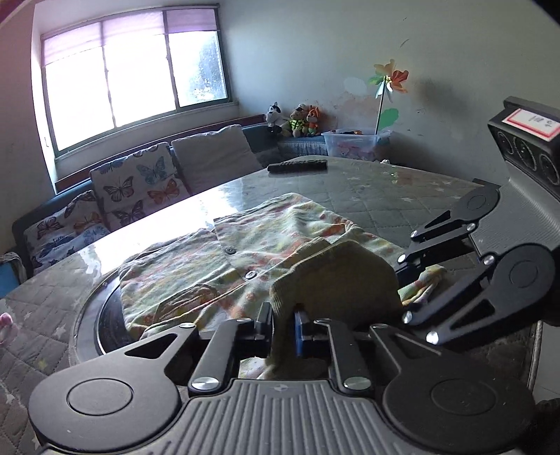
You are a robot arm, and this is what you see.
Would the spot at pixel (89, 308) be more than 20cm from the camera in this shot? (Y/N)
Y.

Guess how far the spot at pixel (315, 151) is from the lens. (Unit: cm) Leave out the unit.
190.8

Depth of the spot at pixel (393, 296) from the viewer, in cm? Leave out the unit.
16.7

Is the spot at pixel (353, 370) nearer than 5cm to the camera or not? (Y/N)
N.

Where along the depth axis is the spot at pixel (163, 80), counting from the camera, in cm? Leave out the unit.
215.3

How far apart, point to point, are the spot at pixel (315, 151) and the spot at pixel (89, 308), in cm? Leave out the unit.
189.2

